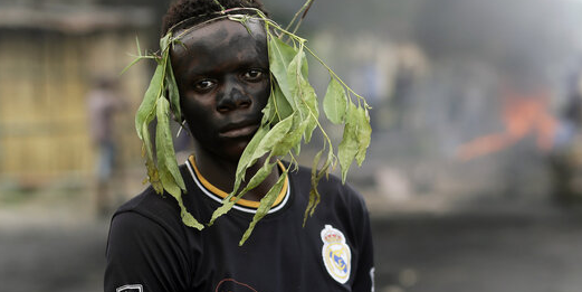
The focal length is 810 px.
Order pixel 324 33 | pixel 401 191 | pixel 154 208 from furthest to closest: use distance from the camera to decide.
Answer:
pixel 324 33, pixel 401 191, pixel 154 208

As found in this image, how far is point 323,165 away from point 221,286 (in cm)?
35

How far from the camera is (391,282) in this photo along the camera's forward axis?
686 centimetres

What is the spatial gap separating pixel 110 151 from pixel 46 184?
4011mm

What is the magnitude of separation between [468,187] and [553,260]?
18.8 feet

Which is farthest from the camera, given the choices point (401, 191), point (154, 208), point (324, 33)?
point (324, 33)

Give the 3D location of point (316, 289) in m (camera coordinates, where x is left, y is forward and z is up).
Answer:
(-0.06, 1.74, -0.31)

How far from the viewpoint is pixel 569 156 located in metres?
16.4

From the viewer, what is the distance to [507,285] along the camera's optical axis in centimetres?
689

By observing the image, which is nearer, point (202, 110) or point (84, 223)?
point (202, 110)

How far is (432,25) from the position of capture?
24546mm

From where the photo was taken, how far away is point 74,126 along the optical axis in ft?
46.7

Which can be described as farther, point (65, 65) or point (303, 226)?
point (65, 65)

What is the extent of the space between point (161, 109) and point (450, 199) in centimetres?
1087

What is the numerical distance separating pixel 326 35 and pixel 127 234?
18899mm

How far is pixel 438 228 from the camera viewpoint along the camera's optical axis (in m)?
9.63

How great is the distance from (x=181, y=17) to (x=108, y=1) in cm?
1371

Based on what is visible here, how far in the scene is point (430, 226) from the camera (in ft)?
32.0

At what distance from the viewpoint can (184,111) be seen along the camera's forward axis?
5.60 ft

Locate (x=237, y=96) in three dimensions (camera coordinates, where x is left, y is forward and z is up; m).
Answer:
(0.11, 1.65, 0.10)

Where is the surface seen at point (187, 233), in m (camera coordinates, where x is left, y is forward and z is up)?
(0.21, 1.61, -0.18)

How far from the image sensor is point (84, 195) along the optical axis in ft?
42.5

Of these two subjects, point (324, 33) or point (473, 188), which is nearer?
point (473, 188)
